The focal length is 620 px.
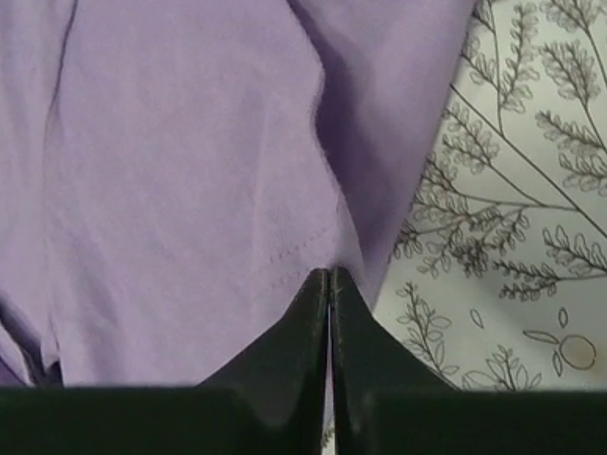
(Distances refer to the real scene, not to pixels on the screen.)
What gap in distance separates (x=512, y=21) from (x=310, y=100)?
2.25 inches

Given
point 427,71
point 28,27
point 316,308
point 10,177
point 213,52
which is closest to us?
point 316,308

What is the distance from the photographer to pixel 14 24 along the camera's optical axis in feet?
0.84

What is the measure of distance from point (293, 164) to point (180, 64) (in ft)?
0.21

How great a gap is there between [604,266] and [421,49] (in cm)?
7.1

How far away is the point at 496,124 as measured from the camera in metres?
0.16

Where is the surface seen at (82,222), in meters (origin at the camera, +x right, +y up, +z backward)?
(-0.092, 0.002, -0.261)

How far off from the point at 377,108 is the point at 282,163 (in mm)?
32

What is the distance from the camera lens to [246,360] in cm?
9.1

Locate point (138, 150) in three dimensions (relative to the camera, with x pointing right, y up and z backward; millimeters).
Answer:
(-61, 29, -231)

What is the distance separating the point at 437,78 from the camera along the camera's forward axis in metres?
0.16

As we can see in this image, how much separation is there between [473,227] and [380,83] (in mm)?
47

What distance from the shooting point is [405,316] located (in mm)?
185

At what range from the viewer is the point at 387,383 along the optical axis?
80 mm

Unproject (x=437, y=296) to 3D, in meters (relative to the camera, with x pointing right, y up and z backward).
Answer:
(0.039, -0.020, -0.177)

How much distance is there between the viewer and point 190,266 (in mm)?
227

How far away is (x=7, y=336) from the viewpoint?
0.30 metres

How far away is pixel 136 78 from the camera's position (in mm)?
225

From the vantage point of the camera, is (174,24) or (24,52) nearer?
(174,24)

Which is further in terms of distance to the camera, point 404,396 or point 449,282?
point 449,282

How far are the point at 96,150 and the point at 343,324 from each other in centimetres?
17.3

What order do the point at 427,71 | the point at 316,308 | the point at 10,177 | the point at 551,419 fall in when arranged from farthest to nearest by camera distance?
the point at 10,177, the point at 427,71, the point at 316,308, the point at 551,419

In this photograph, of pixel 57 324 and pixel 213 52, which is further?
pixel 57 324
